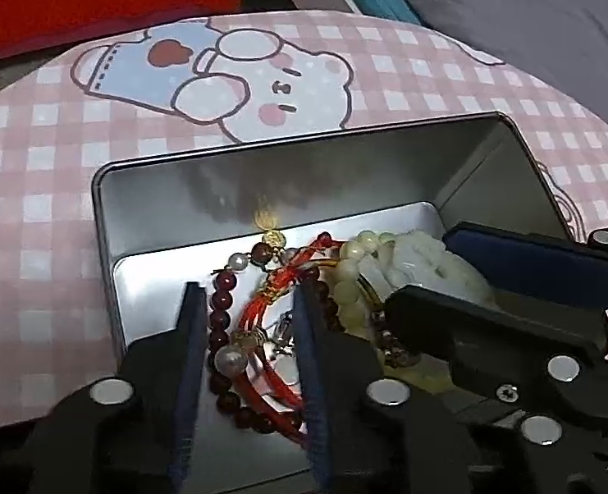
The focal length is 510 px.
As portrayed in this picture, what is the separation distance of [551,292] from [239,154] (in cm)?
9.8

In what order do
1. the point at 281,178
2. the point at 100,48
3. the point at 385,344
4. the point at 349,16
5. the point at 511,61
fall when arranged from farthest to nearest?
the point at 511,61, the point at 349,16, the point at 100,48, the point at 281,178, the point at 385,344

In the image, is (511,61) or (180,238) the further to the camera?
(511,61)

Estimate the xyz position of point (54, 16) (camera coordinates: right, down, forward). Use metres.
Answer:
(-0.508, -0.462, 0.870)

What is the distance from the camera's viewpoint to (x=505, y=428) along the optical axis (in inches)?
2.97

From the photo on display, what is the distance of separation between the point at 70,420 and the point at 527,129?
275mm

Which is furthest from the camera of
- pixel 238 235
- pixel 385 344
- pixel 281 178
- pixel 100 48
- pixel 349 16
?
pixel 349 16

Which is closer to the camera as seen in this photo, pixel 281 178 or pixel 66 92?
pixel 281 178

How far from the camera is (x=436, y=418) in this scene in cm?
7.7

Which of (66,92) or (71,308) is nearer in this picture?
(71,308)

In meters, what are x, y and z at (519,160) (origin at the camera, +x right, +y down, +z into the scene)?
(0.077, -0.028, 0.167)

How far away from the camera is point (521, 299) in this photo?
0.452 ft

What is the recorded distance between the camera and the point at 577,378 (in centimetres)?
9.2

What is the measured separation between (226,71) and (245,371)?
13.9 centimetres

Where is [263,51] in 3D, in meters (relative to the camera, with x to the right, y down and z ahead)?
(-0.019, -0.096, 0.237)

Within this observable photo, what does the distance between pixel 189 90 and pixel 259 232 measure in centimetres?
7.7

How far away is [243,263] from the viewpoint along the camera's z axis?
0.188 m

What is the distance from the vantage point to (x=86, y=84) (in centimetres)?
20.9

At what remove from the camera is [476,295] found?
140 mm

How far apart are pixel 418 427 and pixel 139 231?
11.8cm

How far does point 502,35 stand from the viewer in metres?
0.651

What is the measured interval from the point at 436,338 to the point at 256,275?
0.270 ft

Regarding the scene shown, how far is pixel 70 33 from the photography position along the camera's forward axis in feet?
3.064
